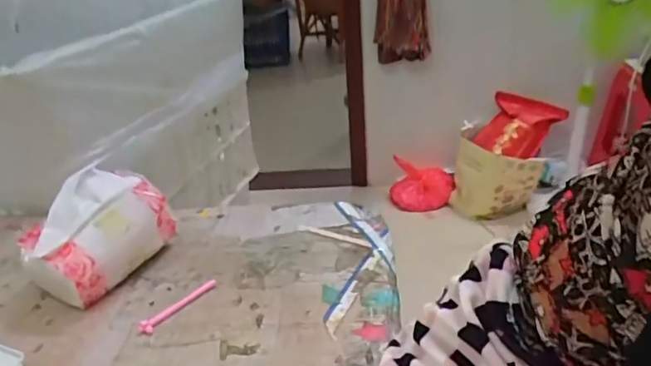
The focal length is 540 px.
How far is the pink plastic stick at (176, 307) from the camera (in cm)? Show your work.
Edges: (138, 330), (216, 284)
Physical size ≈ 8.6 cm
Size in the image = √((216 - 138)² + (330 - 284)²) = 91 px
Distance from the camera = focal length · physical size / size in the image = 540 · 8.6 / 91 = 51.0 cm
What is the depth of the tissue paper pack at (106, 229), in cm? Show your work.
Edges: (40, 287), (147, 179)
Physical size ≈ 15.6 cm
Size in the image = √((147 - 40)² + (287 - 179)²) = 152 px
Distance from the camera = focal length · physical size / size in the image = 540 · 15.6 / 152 = 55.4 cm
